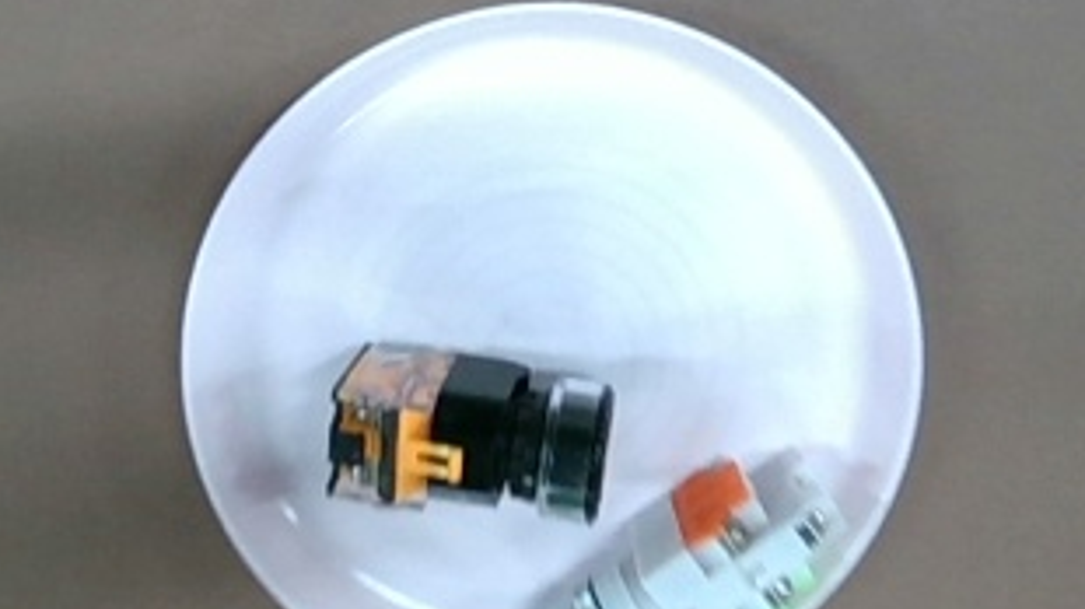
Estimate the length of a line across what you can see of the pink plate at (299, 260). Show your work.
Physical span ~ 18.5 cm
Edges: (180, 362), (922, 362)
Span in pixels = 922 - 180 = 742 px
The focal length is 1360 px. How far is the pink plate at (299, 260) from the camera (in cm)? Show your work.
Distance from the camera = focal length * physical span / span in pixels = 1360 * 18.5 / 742 = 33.9 cm
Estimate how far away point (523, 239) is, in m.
0.346
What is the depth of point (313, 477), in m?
0.357
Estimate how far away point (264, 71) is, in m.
0.340
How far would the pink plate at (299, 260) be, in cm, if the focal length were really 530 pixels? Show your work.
Distance from the camera = focal length * physical span / span in pixels = 530 * 18.5 / 742 = 13.2 cm
